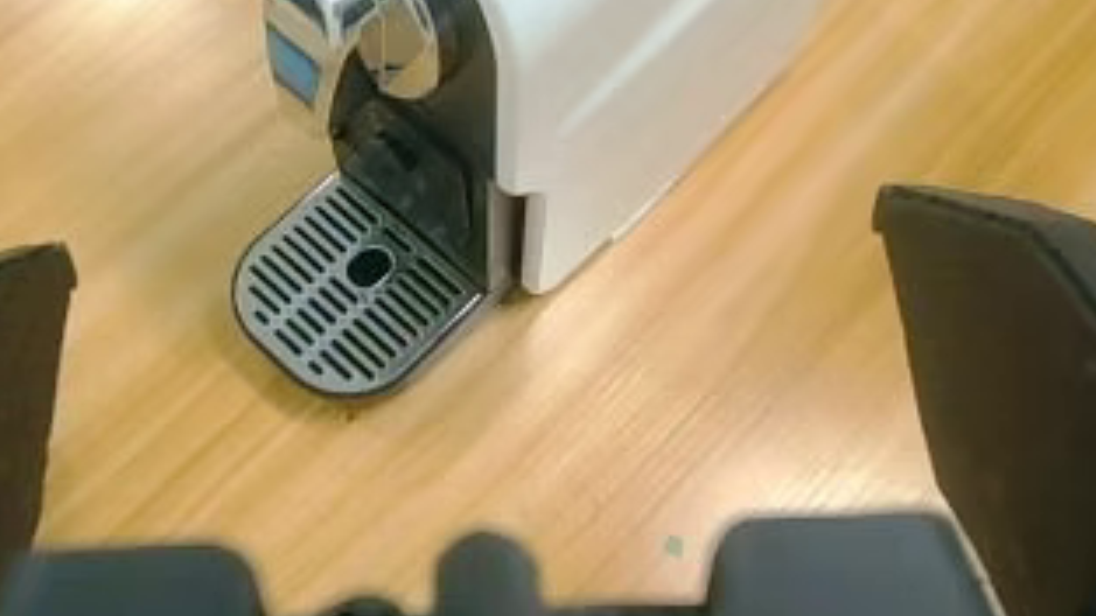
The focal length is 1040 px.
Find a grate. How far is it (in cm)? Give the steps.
Pixel: (348, 292)
Opposite edges: (277, 224), (418, 365)
Apparent size = √((418 − 277)² + (365 − 224)²) = 199 px
Real size ≈ 8.2 cm
Distance = focal length × real size / apparent size = 1040 × 8.2 / 199 = 42.9 cm
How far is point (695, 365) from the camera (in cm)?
41.8
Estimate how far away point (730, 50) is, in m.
0.38
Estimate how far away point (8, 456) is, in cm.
10.5
